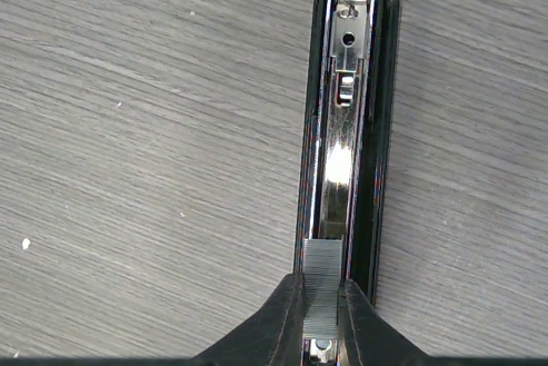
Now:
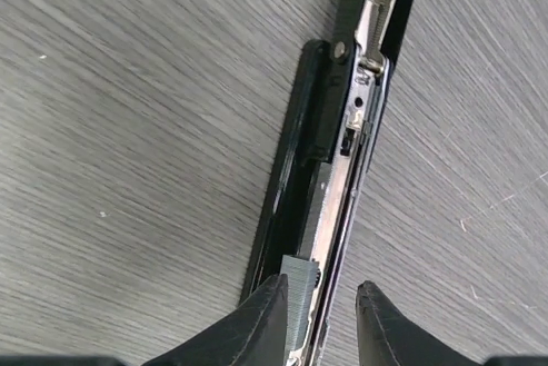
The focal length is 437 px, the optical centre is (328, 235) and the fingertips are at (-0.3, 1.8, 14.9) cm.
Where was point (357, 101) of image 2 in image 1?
[346, 39]
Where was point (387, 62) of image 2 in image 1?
out of view
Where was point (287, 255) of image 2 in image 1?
[310, 239]
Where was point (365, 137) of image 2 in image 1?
[365, 79]
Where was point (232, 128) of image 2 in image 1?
[267, 115]
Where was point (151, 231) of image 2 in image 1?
[221, 224]
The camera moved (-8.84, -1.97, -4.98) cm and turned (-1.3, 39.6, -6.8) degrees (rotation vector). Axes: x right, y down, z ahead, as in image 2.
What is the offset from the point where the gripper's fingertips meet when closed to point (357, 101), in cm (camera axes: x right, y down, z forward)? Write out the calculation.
Same point in image 1: (346, 39)
Lens distortion: small
With the camera's turn undone = (346, 39) rotated by (1.3, -39.6, 6.8) degrees = (29, -37)
Parallax in x = 29 - 357 = -328 px
Pixels from centre = 29 - 328 = -299 px
Depth = (focal length · move right - pixels from centre · move ahead) / parallax = (437 · (-8.84) - (-299) · (-4.98)) / (-328) = (-3863.08 - 1489.02) / (-328) = -5352.1 / (-328) = 16.3 cm
Right of the camera = (x - centre x) · depth / focal length = (357 - 328) · 16.3 / 437 = 1.1 cm
Down from the camera = (y - centre y) · depth / focal length = (101 - 235) · 16.3 / 437 = -5.0 cm
Offset = (right, down, depth) - fingertips = (1.1, -5.0, 16.3) - (-0.3, 1.8, 14.9) = (1.4, -6.8, 1.4) cm
Is that point where the fingertips would close? no
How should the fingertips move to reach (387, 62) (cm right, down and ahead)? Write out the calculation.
Same point in image 1: out of view, so can't triangulate
Estimated depth ≈ 16.5 cm
Right of the camera = (x - centre x) · depth / focal length = (387 - 328) · 16.5 / 437 = 2.2 cm
Down from the camera = (y - centre y) · depth / focal length = (62 - 235) · 16.5 / 437 = -6.5 cm
Offset = (right, down, depth) - fingertips = (2.2, -6.5, 16.5) - (-0.3, 1.8, 14.9) = (2.5, -8.3, 1.6) cm
Is that point where the fingertips would close? no
